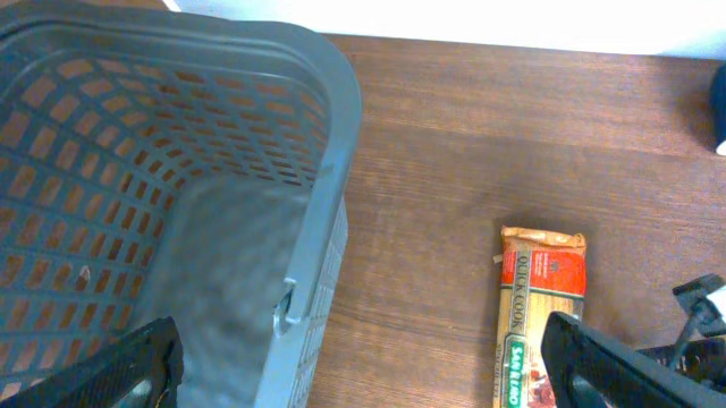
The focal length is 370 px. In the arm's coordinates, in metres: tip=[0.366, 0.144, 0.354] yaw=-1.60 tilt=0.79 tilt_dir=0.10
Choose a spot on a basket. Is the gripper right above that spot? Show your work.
Basket: pixel (179, 115)
Going straight down, the gripper lands at: (400, 329)
Gap right in the image ≈ -0.203 m
Gap up in the image ≈ 0.194 m
Image right, in the arm's axes = (cos(yaw), sin(yaw)) = (cos(-1.60), sin(-1.60)) = (-0.029, -1.000)
Image up, in the arm's axes = (-sin(yaw), cos(yaw)) = (1.000, -0.029)
Move = gap right × image right + gap up × image up = -0.203 × (-0.029, -1.000) + 0.194 × (1.000, -0.029) = (0.200, 0.197) m
Goal = tip + move = (0.366, 0.144) + (0.200, 0.197) = (0.566, 0.341) m
Length of the move = √(0.200² + 0.197²) = 0.281 m
Lined up (within 0.02 m)? 0.281 ≥ 0.02, so no
